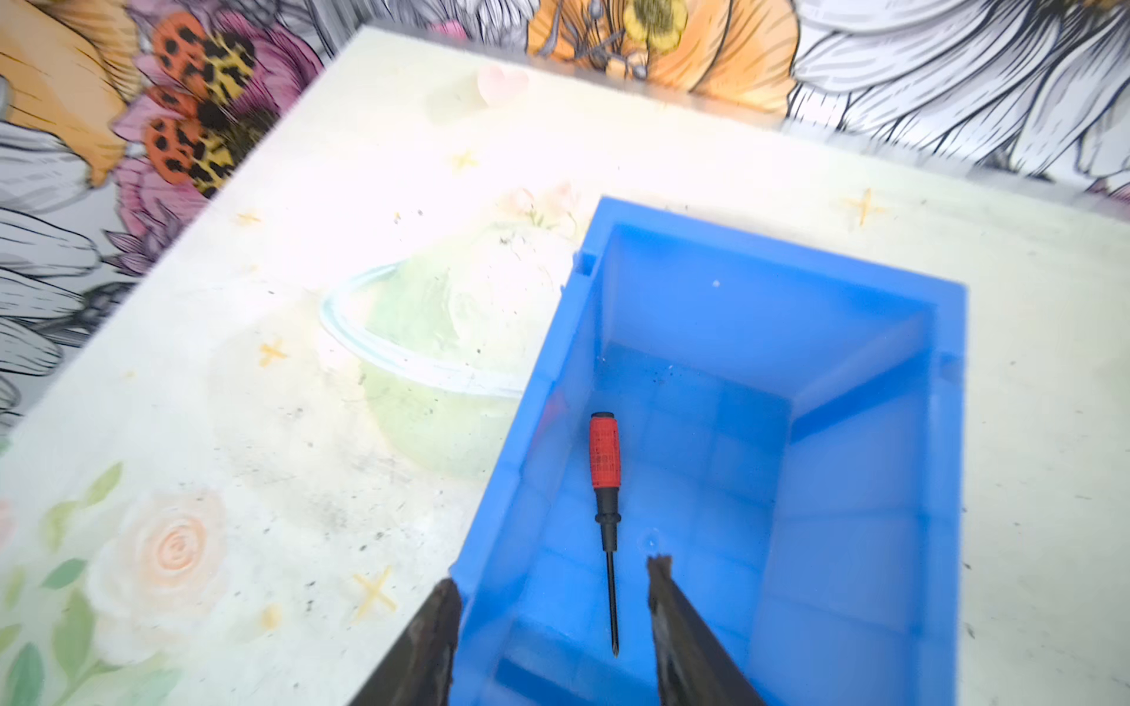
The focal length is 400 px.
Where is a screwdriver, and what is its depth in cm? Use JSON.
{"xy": [602, 425], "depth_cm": 24.0}
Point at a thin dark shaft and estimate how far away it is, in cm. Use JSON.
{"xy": [606, 552], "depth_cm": 23.4}
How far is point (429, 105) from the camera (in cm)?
38.4
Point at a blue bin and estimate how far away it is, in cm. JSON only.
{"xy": [771, 361], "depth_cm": 22.9}
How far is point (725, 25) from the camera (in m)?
0.326
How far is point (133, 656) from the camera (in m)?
0.240
